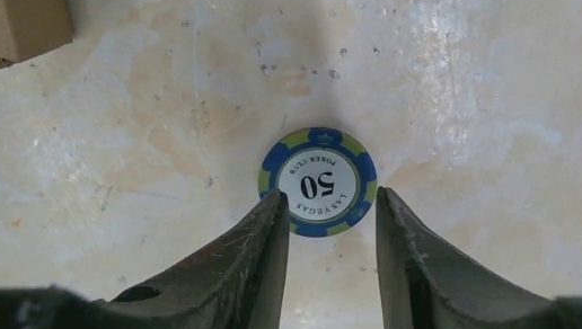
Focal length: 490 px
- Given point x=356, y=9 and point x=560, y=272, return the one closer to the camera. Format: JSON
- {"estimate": "point x=356, y=9"}
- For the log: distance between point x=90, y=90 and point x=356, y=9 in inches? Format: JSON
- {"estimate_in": 3}
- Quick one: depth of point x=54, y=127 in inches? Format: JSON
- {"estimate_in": 6}
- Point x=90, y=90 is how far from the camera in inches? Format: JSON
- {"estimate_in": 6}
